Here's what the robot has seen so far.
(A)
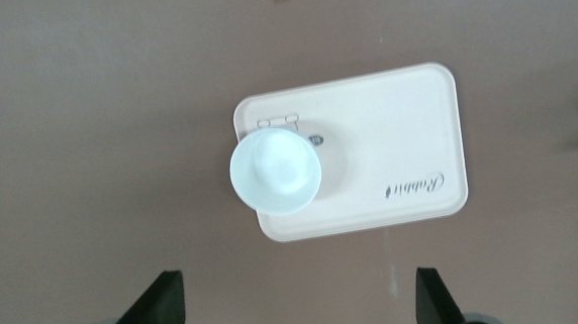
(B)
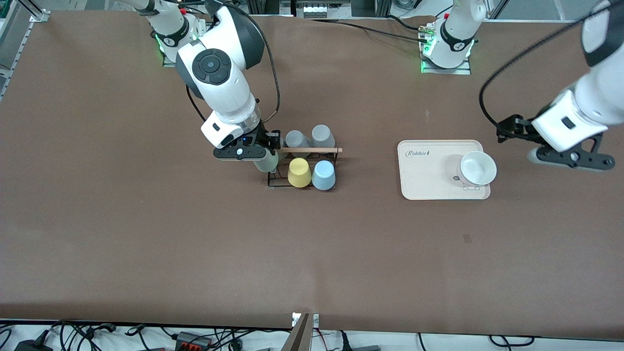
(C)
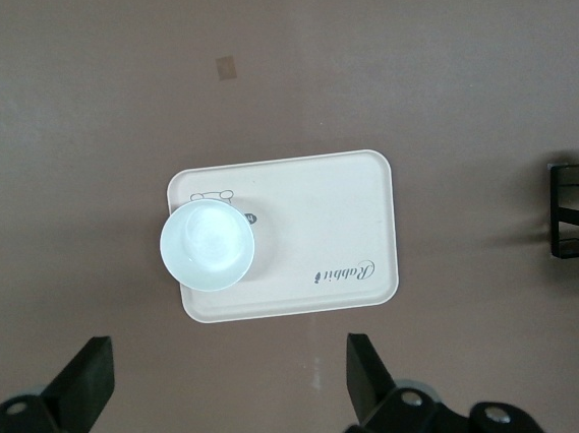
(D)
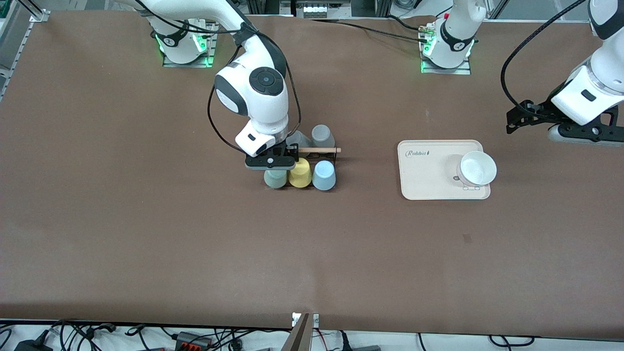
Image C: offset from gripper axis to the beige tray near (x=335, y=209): right by 11.8 cm, up by 0.6 cm
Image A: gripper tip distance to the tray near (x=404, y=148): 40.5 cm
